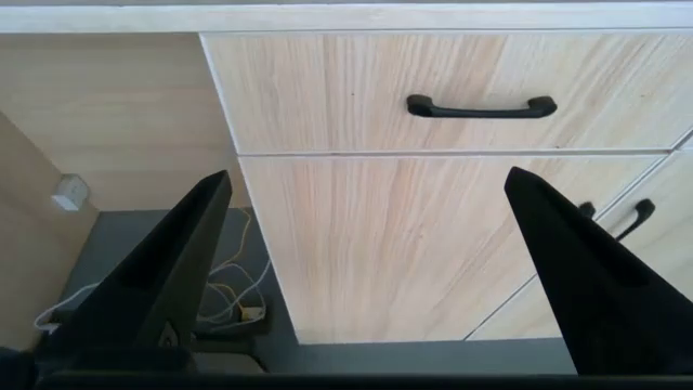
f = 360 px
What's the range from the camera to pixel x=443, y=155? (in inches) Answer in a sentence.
The range from the camera to pixel x=443, y=155 is 14.3in.
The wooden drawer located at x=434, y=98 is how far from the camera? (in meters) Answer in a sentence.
The wooden drawer located at x=434, y=98 is at a depth of 0.300m.
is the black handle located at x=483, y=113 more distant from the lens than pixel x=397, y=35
yes
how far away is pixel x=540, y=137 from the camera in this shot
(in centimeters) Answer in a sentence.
The depth of pixel x=540, y=137 is 35.1cm.
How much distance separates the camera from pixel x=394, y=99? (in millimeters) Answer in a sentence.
Pixel x=394, y=99 lies at roughly 296mm from the camera.
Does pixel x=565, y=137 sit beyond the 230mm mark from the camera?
yes
